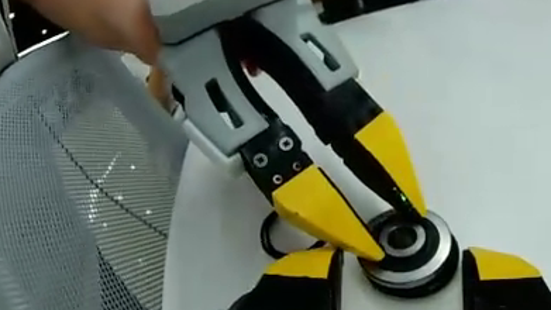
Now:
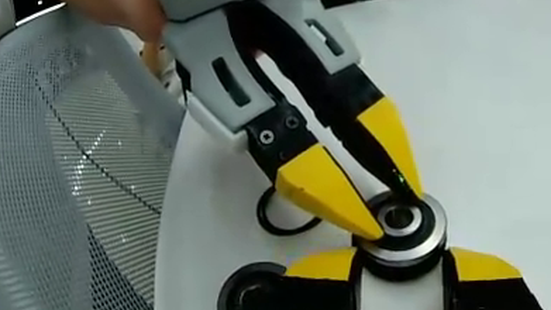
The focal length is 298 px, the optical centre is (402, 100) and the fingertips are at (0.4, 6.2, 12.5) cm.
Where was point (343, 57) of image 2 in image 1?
[339, 72]
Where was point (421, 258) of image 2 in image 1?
[427, 278]
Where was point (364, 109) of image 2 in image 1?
[362, 126]
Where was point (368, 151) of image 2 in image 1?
[368, 169]
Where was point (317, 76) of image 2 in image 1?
[314, 94]
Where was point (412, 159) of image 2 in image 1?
[413, 175]
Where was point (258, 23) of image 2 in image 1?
[253, 41]
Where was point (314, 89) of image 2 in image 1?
[313, 107]
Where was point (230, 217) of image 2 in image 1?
[236, 241]
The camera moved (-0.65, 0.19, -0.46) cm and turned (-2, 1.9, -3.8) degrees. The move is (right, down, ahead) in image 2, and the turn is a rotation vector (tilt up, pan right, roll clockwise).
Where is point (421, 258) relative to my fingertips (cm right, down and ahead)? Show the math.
Same point in image 1: (427, 278)
Lens distortion: large, but it mostly cancels out here
Without the rotation = (427, 278) rotated by (2, -1.9, 3.8) degrees = (405, 265)
Shift in x = 405 - 421 = -16 px
Pixels from centre = 405 - 402 = 3 px
Depth = (focal length * move right - pixels from centre * move ahead) / shift = (298 * (-0.65) - 3 * (-0.46)) / (-16) = (-193.7 - (-1.38)) / (-16) = -192.32 / (-16) = 12.0 cm
Right of the camera: about 0.8 cm
Down from the camera: about 7.0 cm
Offset = (right, down, depth) - fingertips = (0.8, 7.0, 12.0) - (0.4, 6.2, 12.5) = (0.4, 0.8, -0.5) cm
If I closed now, would that point be between the fingertips? yes
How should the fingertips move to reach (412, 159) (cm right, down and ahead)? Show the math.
Same point in image 1: (413, 175)
Lens distortion: small
Without the rotation = (413, 175) rotated by (2, -1.9, 3.8) degrees = (398, 164)
Shift in x = 398 - 412 = -14 px
Pixels from centre = 398 - 402 = -4 px
Depth = (focal length * move right - pixels from centre * move ahead) / shift = (298 * (-0.65) - (-4) * (-0.46)) / (-14) = (-193.7 - 1.84) / (-14) = -195.54 / (-14) = 14.0 cm
Right of the camera = (x - centre x) * depth / focal length = (412 - 402) * 14.0 / 298 = 0.5 cm
Down from the camera = (y - centre y) * depth / focal length = (159 - 100) * 14.0 / 298 = 2.8 cm
Offset = (right, down, depth) - fingertips = (0.5, 2.8, 14.0) - (0.4, 6.2, 12.5) = (0.1, -3.4, 1.5) cm
If I closed now, would that point be between the fingertips? no
